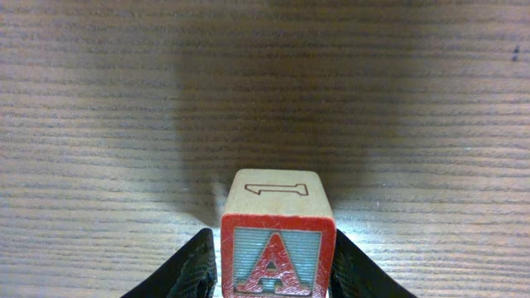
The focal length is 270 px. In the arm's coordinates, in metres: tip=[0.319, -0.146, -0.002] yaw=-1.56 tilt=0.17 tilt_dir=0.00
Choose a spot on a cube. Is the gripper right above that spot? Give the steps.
Cube: pixel (277, 252)
Going straight down, the gripper lands at: (264, 244)
Error right in the image ≈ 0.003 m
Error up in the image ≈ 0.013 m (measured parallel to the ground, though from here the point appears below the landing spot)
Image right, in the arm's axes = (cos(yaw), sin(yaw)) = (cos(-1.56), sin(-1.56)) = (0.011, -1.000)
Image up, in the arm's axes = (-sin(yaw), cos(yaw)) = (1.000, 0.011)
Move = error right × image right + error up × image up = 0.003 × (0.011, -1.000) + 0.013 × (1.000, 0.011) = (0.013, -0.003) m
Target = tip + move = (0.319, -0.146) + (0.013, -0.003) = (0.332, -0.149) m
Distance to move = √(0.013² + (-0.003)²) = 0.013 m
Lined up (within 0.02 m)? 0.013 < 0.02, so yes
